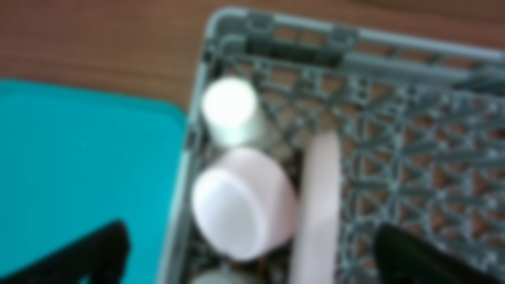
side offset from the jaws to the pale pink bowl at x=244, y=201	Left by 0.6 cm
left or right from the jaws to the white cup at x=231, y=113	Left
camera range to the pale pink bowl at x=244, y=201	24.0 cm
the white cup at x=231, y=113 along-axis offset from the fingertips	17.5 cm
